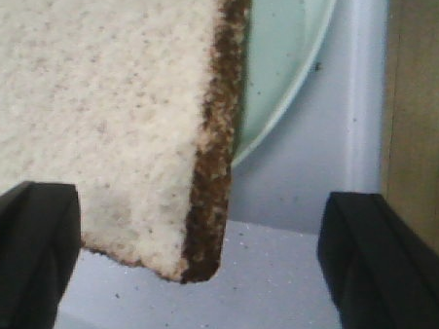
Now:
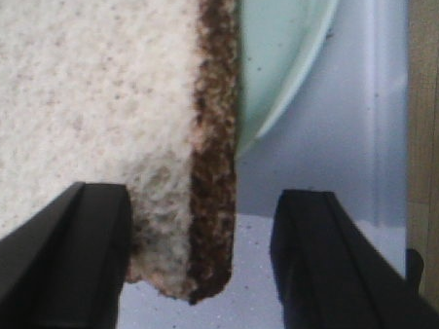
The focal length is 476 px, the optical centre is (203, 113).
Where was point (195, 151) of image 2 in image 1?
[199, 151]
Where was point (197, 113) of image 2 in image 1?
[203, 120]
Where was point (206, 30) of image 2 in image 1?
[218, 54]
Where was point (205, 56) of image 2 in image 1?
[215, 75]
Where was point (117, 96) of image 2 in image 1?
[138, 105]
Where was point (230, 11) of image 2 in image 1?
[238, 41]
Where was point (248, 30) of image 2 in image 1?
[252, 60]
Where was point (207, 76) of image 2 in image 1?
[215, 91]
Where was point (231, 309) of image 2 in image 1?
[220, 308]
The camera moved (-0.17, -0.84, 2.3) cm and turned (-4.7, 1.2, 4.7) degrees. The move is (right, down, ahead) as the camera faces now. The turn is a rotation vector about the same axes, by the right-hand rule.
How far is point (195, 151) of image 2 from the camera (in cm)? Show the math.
Match in image 1: (199, 151)
Lens distortion: small
Without the rotation = (199, 151) rotated by (4.7, -1.2, -4.7) degrees = (191, 113)
Parallax in y = 113 - 151 = -38 px
Pixels from centre = 113 - 113 = 0 px
Depth = (focal length * move down - pixels from centre * move ahead) / parallax = (476 * (-0.84) - 0 * 2.3) / (-38) = (-399.84 - 0) / (-38) = -399.84 / (-38) = 10.5 cm
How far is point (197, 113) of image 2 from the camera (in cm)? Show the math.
Match in image 1: (203, 120)
Lens distortion: small
Without the rotation = (203, 120) rotated by (4.7, -1.2, -4.7) degrees = (192, 81)
Parallax in y = 81 - 113 = -32 px
Pixels from centre = 81 - 113 = -32 px
Depth = (focal length * move down - pixels from centre * move ahead) / parallax = (476 * (-0.84) - (-32) * 2.3) / (-32) = (-399.84 - (-73.6)) / (-32) = -326.24 / (-32) = 10.2 cm
